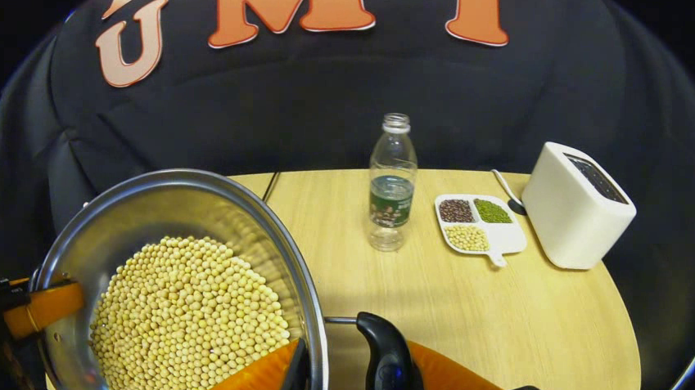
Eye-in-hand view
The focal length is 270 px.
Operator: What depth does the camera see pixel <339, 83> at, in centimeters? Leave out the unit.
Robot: 44.5
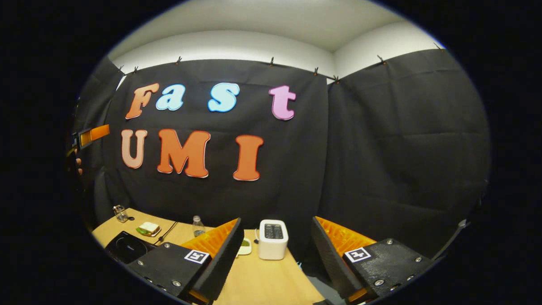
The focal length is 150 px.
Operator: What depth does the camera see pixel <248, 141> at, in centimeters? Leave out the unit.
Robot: 79.3
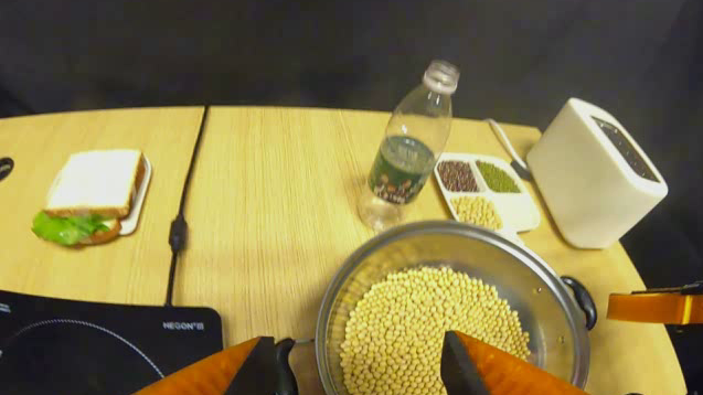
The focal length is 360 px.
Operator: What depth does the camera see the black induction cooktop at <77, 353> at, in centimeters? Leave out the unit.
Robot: 17.8
